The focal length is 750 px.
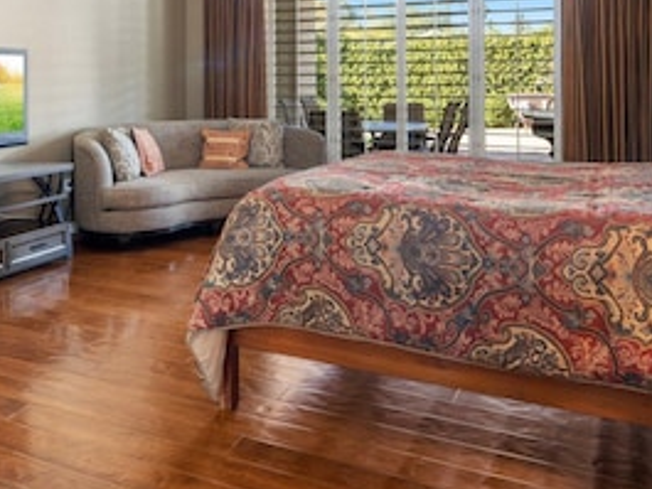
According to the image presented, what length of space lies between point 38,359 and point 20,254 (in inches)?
60.4

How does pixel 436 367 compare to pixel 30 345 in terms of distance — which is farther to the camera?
pixel 30 345

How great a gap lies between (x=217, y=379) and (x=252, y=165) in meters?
3.78

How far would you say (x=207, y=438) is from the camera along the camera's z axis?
2.50 metres

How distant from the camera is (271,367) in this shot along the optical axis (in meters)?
3.18

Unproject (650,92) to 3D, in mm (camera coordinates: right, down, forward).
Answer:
(2206, -1096, 5731)

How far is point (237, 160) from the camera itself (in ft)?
20.3

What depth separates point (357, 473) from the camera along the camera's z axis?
237 cm

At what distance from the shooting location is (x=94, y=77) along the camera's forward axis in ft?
18.8

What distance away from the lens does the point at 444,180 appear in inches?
125

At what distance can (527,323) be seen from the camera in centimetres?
239

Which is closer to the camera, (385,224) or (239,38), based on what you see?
(385,224)

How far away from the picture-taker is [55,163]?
521cm

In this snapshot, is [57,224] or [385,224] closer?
[385,224]

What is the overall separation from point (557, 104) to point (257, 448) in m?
4.46

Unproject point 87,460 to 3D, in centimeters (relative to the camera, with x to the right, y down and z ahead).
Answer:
(-74, 67, 228)

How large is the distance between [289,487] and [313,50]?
505 centimetres

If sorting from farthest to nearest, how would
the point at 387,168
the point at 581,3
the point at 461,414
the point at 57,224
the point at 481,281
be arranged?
1. the point at 581,3
2. the point at 57,224
3. the point at 387,168
4. the point at 461,414
5. the point at 481,281

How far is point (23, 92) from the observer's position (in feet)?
15.3

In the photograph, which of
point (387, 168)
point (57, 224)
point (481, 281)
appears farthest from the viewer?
point (57, 224)

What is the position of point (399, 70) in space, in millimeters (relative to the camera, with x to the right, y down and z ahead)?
(589, -1484, 6439)

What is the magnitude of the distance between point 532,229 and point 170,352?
162 cm

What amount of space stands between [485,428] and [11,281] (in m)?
2.89
